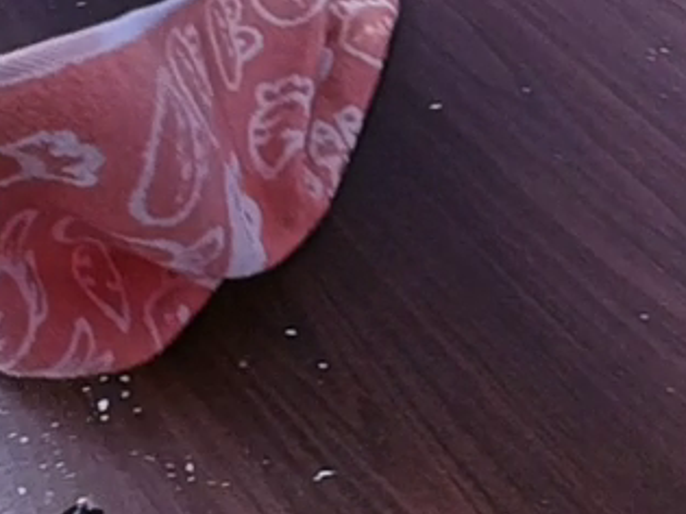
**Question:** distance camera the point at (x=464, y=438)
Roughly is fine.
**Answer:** 30 centimeters

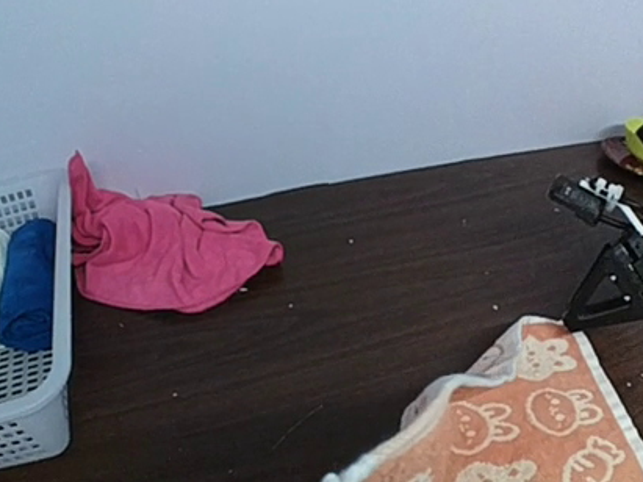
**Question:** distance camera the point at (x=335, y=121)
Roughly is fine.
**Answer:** 66 centimeters

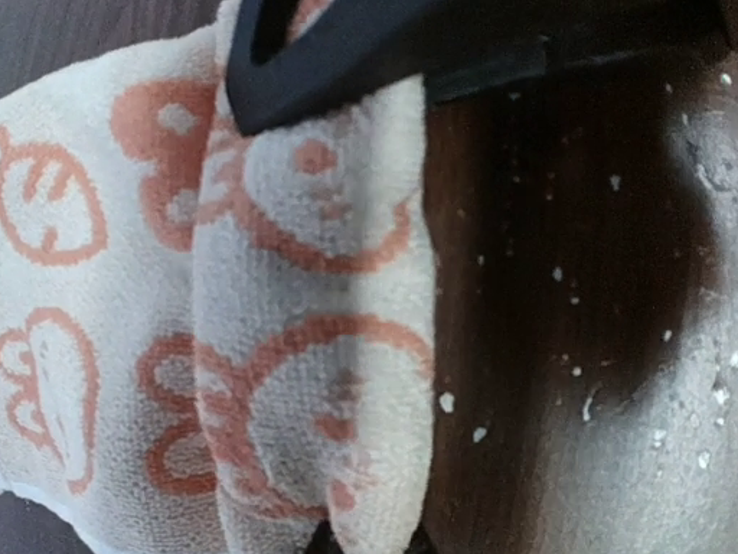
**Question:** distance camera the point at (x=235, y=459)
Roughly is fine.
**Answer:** 8 centimeters

